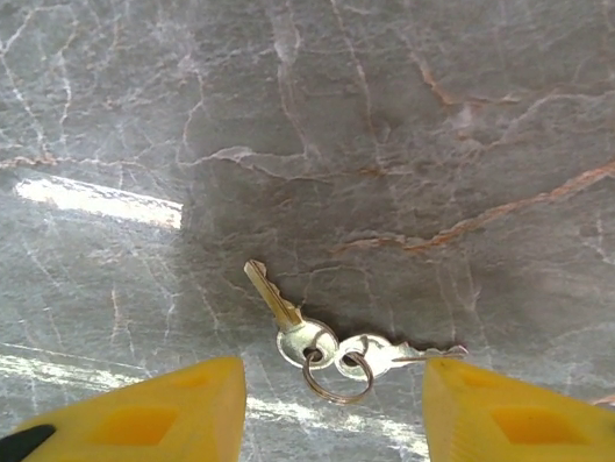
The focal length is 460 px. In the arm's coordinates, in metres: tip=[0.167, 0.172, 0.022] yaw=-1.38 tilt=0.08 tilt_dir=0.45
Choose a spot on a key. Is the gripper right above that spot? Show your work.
Key: pixel (301, 333)
Spot straight below the gripper: (336, 348)
Error right in the picture ~ -0.007 m
Error up in the picture ~ 0.004 m
Picture right, in the arm's axes = (cos(yaw), sin(yaw)) = (cos(-1.38), sin(-1.38)) = (0.190, -0.982)
Picture up, in the arm's axes = (-sin(yaw), cos(yaw)) = (0.982, 0.190)
Move = error right * picture right + error up * picture up = -0.007 * (0.190, -0.982) + 0.004 * (0.982, 0.190) = (0.003, 0.008) m
New position = tip + move = (0.167, 0.172) + (0.003, 0.008) = (0.170, 0.180) m
Length of the move = sqrt(0.003**2 + 0.008**2) = 0.009 m
Lined up (within 0.02 m)? 0.009 < 0.02, so yes
